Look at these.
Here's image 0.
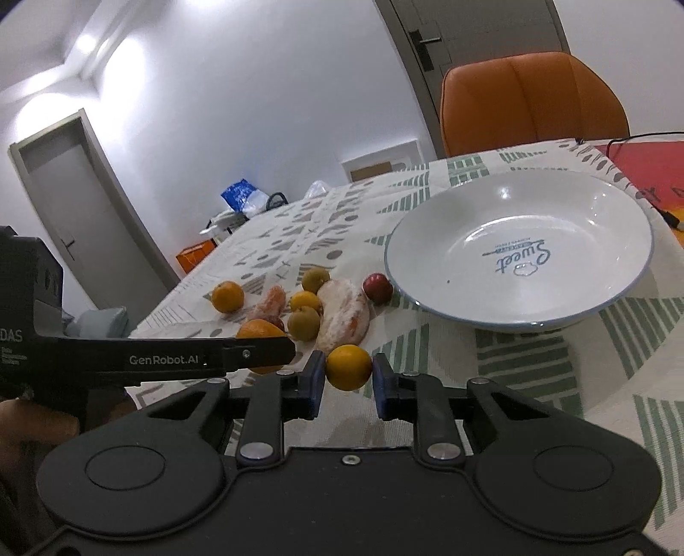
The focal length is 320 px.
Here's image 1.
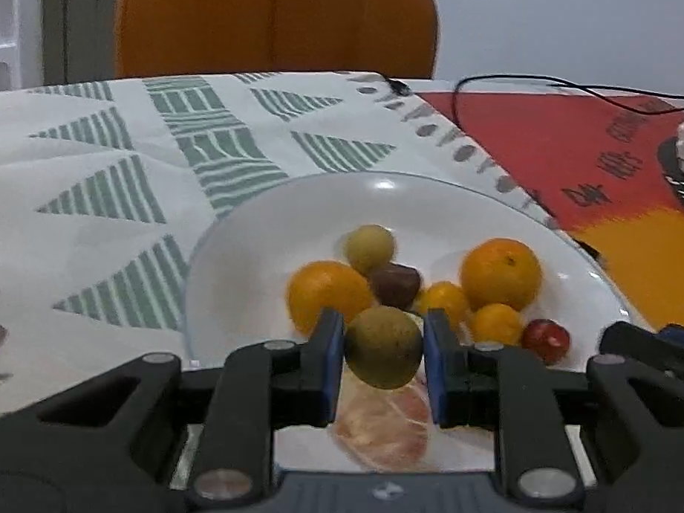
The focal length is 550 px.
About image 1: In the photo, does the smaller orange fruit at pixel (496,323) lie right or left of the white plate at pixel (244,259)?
Right

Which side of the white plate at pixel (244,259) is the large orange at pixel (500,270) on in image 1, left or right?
Right

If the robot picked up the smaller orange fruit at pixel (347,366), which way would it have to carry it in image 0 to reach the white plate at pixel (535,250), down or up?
Up

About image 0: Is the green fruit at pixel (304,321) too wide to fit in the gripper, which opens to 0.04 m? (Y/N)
N

